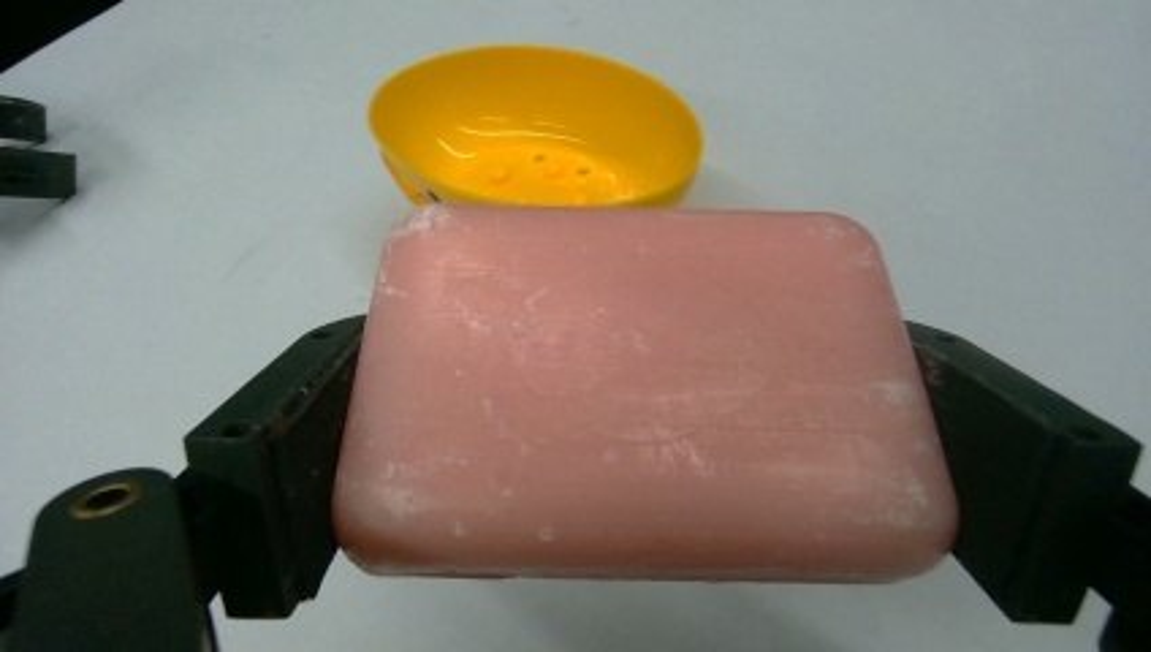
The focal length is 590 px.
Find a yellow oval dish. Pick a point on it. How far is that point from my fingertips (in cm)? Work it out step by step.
Where the fingertips would meet: at (621, 360), depth: about 11.2 cm
Yellow oval dish: at (533, 126), depth: about 23.5 cm
Ahead = object depth - fingertip depth = 23.5 - 11.2 = 12.3 cm
Right of the fingertips: about -2.5 cm
Down from the fingertips: about -8.6 cm
Total distance = sqrt(ahead^2 + right^2 + down^2) = sqrt(12.3^2 + (-2.5)^2 + (-8.6)^2) = 15.2 cm
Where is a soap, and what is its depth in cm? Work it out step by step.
Position in the image: (642, 411)
Edges: (353, 389), (923, 399)
Size in pixels = sqrt((923 - 353)^2 + (399 - 389)^2) = 570 px
Actual size: about 7.1 cm
Distance from the camera = focal length * actual size / size in pixels = 590 * 7.1 / 570 = 7.3 cm
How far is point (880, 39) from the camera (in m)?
0.28
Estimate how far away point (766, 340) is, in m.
0.07
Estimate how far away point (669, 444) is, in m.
0.07
